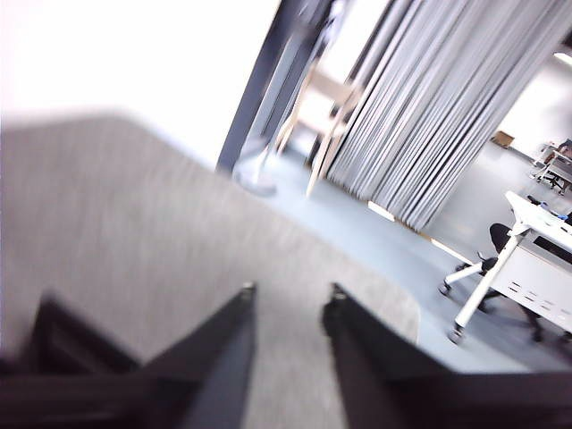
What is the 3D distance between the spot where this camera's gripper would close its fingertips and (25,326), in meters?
0.41

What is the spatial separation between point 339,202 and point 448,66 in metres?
1.19

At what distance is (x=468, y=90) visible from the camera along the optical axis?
2.74m

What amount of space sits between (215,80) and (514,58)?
2213 mm

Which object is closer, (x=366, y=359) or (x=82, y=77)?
(x=366, y=359)

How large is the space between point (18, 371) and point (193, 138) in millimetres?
1062

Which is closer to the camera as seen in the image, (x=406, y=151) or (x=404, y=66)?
(x=404, y=66)

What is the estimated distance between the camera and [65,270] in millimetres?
500

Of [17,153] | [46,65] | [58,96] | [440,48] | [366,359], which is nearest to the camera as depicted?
[366,359]

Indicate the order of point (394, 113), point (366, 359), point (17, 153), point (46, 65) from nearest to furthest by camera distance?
point (366, 359) → point (17, 153) → point (46, 65) → point (394, 113)

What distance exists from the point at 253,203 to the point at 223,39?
571mm

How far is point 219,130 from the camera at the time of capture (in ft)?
4.84

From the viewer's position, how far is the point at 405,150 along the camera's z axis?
3037mm

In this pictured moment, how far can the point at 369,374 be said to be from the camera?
0.279 feet

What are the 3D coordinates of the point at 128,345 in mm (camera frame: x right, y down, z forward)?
(-184, 146, 456)

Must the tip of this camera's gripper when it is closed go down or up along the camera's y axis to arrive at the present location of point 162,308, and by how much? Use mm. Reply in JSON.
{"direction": "down", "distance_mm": 93}

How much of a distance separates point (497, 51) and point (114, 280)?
2.83 metres

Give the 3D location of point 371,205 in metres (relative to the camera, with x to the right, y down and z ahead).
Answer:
(0.638, -0.081, 3.295)

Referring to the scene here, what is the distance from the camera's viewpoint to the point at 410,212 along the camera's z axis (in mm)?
3226

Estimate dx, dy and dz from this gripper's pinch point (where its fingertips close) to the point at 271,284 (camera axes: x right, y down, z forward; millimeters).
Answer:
(-35, 86, 524)

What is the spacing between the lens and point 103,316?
471 millimetres

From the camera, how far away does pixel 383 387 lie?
0.08m

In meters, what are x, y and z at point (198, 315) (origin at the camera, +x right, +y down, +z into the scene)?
(-0.124, 0.133, 0.536)

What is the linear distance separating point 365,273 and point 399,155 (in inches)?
94.72

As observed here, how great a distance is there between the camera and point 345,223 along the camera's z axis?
9.275 feet

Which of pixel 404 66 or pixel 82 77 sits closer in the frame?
pixel 82 77

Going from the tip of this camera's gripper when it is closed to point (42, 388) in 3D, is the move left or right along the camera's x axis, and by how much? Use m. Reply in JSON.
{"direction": "left", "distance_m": 0.034}
